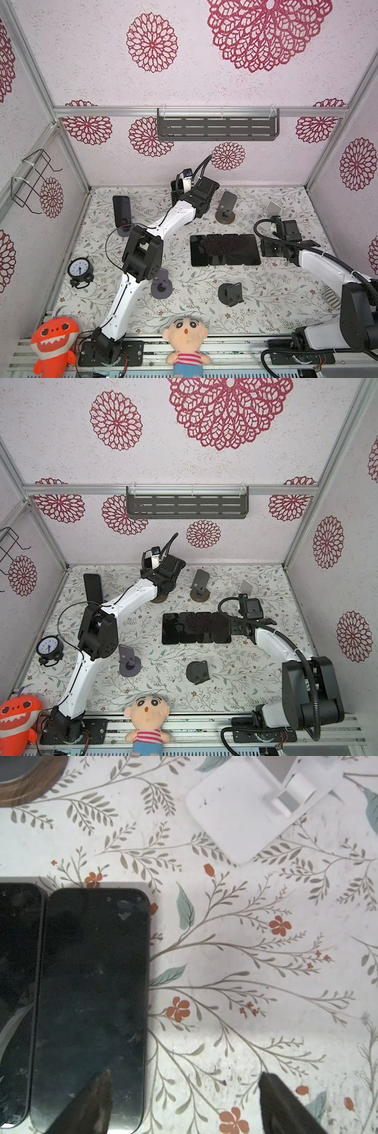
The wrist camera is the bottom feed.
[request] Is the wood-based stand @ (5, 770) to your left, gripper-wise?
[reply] yes
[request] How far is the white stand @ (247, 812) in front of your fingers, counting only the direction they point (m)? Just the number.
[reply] 0.139
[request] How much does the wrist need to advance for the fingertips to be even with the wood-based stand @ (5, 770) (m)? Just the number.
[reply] 0.156
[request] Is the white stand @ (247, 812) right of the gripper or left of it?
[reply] right
